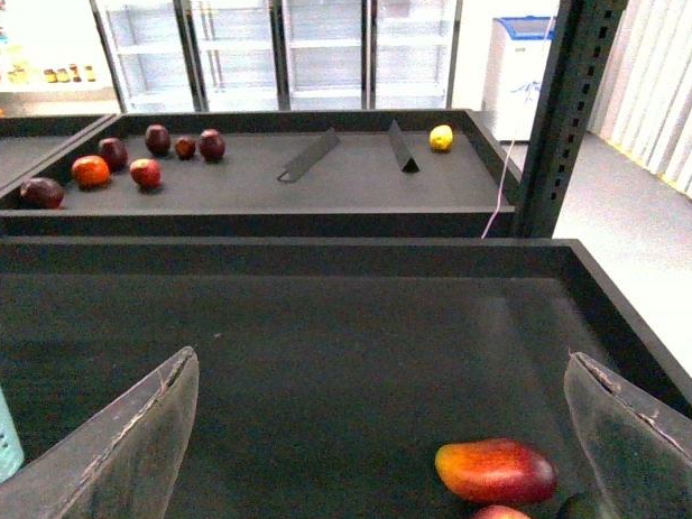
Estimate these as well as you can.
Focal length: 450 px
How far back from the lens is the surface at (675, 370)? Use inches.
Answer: Estimated at 21.4 inches.
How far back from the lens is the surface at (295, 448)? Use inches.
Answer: Estimated at 21.0 inches.
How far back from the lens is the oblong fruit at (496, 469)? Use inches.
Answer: Estimated at 18.0 inches.
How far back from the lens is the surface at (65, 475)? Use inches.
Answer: Estimated at 2.5 inches.
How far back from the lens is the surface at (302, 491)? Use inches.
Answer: Estimated at 19.2 inches.
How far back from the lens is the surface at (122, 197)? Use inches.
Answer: Estimated at 44.9 inches.
